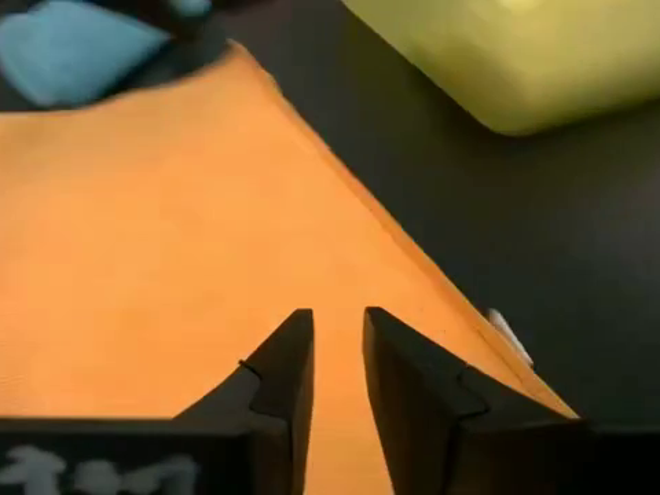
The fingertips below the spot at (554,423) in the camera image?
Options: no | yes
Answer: no
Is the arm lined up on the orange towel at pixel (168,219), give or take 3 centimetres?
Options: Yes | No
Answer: No
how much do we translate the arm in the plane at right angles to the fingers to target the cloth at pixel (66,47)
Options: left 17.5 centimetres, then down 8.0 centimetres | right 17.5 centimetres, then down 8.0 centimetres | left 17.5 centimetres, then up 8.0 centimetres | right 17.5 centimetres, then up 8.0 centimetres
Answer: left 17.5 centimetres, then up 8.0 centimetres
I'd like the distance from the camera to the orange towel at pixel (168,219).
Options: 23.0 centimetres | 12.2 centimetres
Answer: 23.0 centimetres
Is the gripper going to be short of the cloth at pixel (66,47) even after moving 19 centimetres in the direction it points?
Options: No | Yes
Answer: Yes
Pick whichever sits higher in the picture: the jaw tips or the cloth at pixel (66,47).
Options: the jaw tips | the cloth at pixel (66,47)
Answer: the cloth at pixel (66,47)
